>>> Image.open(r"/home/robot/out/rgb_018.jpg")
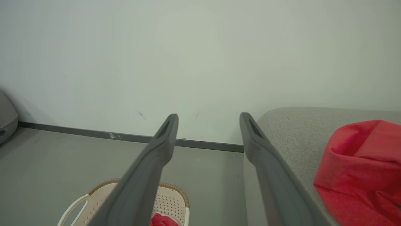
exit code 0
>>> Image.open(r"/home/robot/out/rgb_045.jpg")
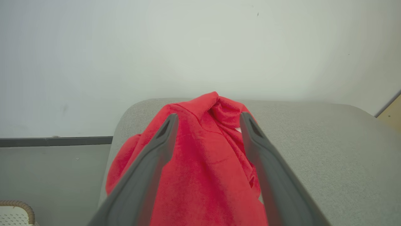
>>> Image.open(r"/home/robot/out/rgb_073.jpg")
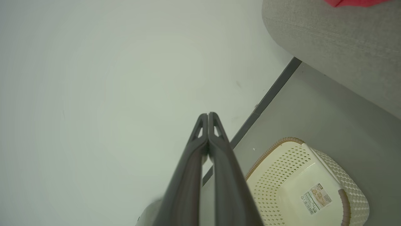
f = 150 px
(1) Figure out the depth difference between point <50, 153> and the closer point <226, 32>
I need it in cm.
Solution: roughly 26.1 centimetres
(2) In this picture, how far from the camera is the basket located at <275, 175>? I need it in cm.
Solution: roughly 50.1 centimetres
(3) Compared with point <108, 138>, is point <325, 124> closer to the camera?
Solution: yes
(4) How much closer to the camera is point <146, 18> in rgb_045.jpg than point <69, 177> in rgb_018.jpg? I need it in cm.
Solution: 23.9 centimetres
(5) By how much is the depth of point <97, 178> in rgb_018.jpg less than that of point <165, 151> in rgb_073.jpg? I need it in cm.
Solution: 21.7 centimetres
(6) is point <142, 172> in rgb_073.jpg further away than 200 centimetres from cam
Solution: no
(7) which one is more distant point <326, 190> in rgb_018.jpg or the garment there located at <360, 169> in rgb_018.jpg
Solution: point <326, 190> in rgb_018.jpg
